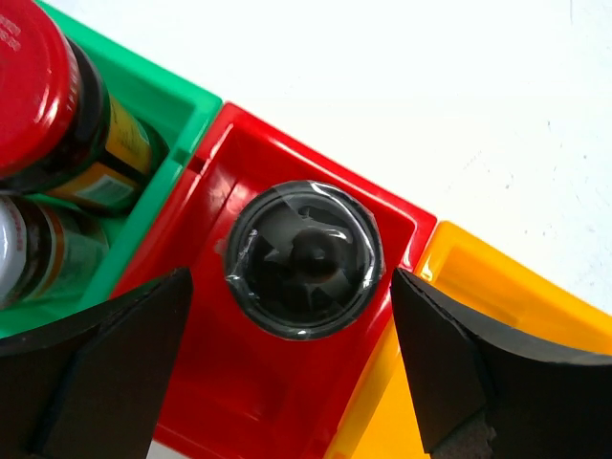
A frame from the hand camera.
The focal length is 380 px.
To reach the red plastic bin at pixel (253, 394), the hand has to go left.
Compared with the fingertips, the red-lidded jar at pixel (73, 147) sits off to the side by 3 inches left.
The approach-axis offset between the TCP and the red-lidded jar at pixel (73, 147) is 1 inch.
